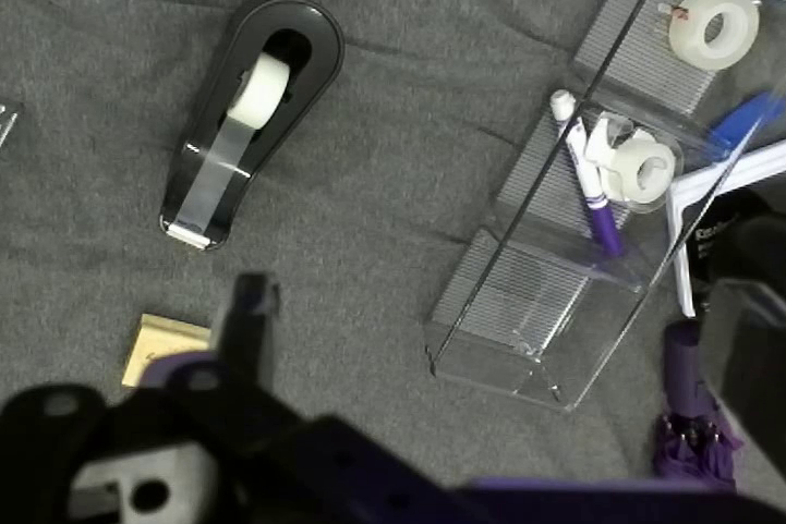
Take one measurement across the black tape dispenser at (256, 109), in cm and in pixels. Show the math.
Real size: about 16.2 cm
Edges: (197, 246), (305, 0)
Size in pixels = sqrt((305 - 197)^2 + (246 - 0)^2) = 269 px
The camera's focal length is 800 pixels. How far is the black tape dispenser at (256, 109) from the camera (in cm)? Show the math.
Distance = focal length * real size / size in pixels = 800 * 16.2 / 269 = 48.2 cm
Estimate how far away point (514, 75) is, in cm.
55.7
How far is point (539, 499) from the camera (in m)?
0.094
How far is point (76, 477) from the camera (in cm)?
9.5
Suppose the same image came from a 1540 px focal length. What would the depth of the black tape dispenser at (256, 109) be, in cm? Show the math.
Distance = focal length * real size / size in pixels = 1540 * 16.2 / 269 = 92.7 cm
